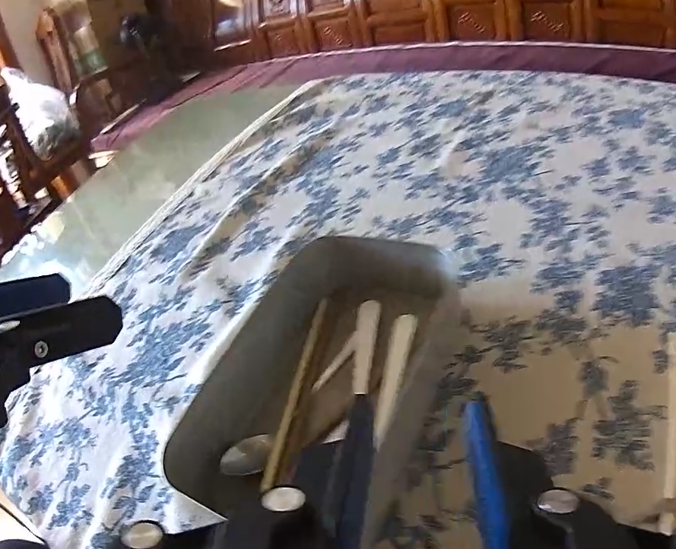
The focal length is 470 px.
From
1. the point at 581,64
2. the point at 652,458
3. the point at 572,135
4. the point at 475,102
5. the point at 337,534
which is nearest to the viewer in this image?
the point at 337,534

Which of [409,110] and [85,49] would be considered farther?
[85,49]

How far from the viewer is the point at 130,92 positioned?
5.502ft

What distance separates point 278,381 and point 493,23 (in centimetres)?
124.7

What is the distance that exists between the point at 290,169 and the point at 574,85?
0.41m

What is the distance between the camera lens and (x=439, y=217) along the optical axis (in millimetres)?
417

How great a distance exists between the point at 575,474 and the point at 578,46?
3.802 feet

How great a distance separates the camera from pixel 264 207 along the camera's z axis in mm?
524

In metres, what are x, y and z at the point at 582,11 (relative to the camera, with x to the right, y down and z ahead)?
(0.626, -0.734, 0.999)

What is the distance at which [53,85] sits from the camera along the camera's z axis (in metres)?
1.66

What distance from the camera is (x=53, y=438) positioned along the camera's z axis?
0.35 metres

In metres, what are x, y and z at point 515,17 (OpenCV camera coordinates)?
(0.468, -0.739, 1.116)

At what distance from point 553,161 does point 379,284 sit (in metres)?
0.24

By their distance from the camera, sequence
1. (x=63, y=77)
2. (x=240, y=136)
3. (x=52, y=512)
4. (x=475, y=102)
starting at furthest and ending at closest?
1. (x=63, y=77)
2. (x=240, y=136)
3. (x=475, y=102)
4. (x=52, y=512)

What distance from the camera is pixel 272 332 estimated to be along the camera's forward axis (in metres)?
0.33

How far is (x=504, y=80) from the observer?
0.63 metres

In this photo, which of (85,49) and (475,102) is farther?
(85,49)

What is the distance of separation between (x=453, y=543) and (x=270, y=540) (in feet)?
0.62

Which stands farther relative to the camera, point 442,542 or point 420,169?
point 420,169

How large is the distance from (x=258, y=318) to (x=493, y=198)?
243mm

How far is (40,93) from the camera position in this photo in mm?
1619

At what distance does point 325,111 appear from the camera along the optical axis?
696 millimetres

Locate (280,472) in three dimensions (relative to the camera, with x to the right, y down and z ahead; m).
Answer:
(-0.039, 0.120, 0.270)
